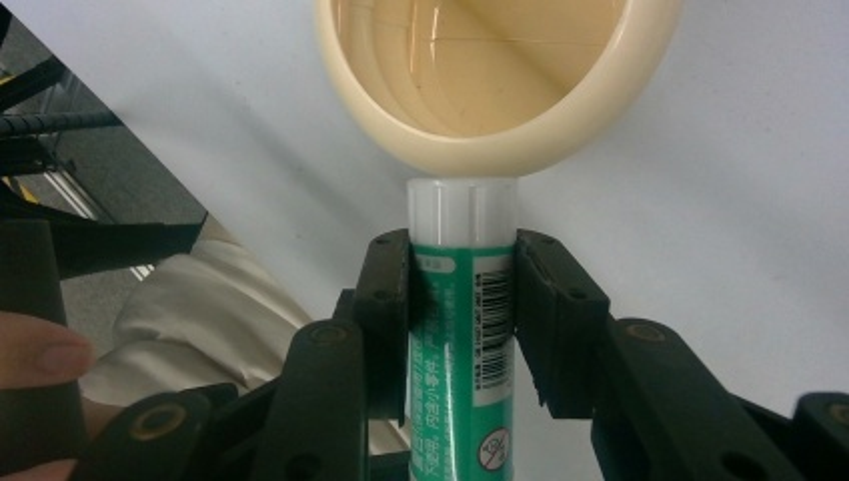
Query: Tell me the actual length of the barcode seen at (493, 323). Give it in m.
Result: 0.026 meters, roughly.
